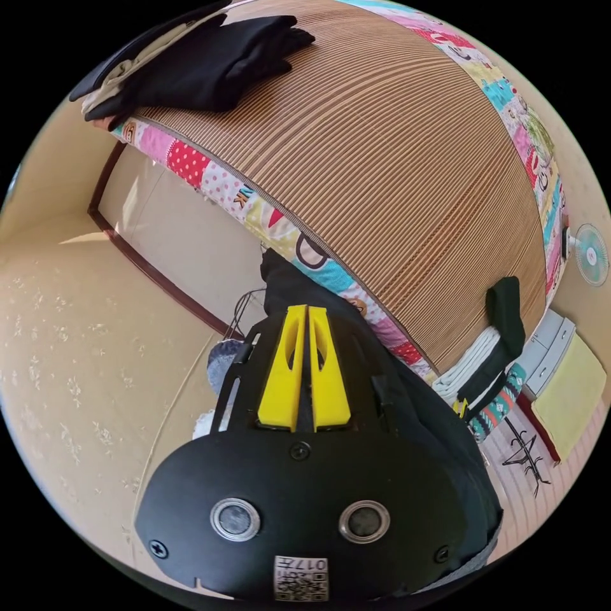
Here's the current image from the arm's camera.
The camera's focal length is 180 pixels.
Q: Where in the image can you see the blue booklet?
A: I can't find the blue booklet in this picture.
Q: Pixel x=396, y=161 or pixel x=184, y=191: which one is nearer the camera?
A: Closer: pixel x=396, y=161
Q: Pixel x=310, y=265 further away than pixel x=223, y=464?
A: Yes.
